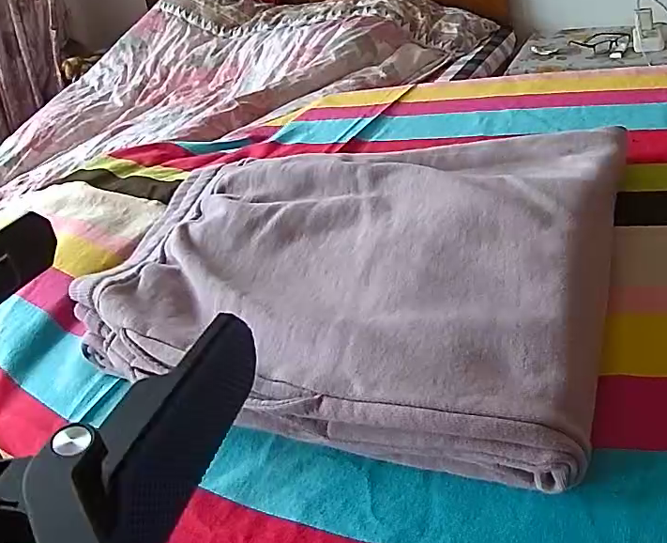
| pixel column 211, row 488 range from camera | 27 cm |
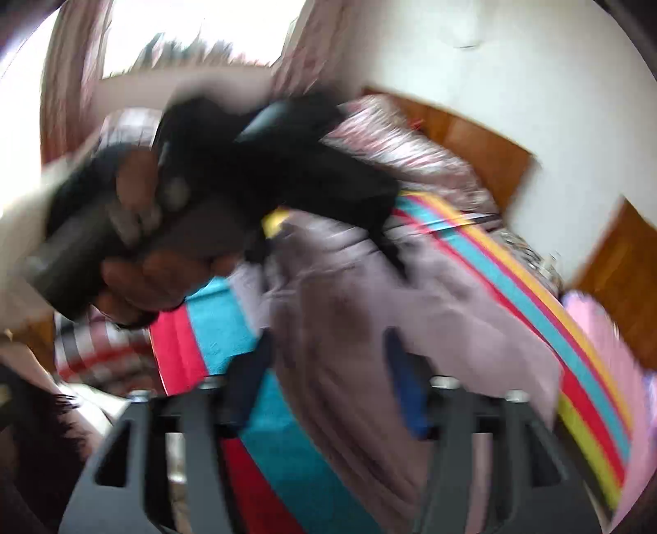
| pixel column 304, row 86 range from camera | 165 cm |
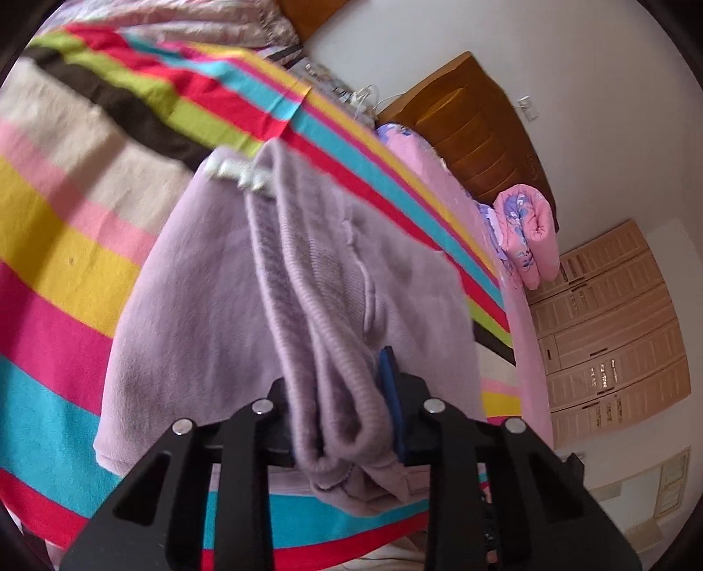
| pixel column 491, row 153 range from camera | 129 cm |
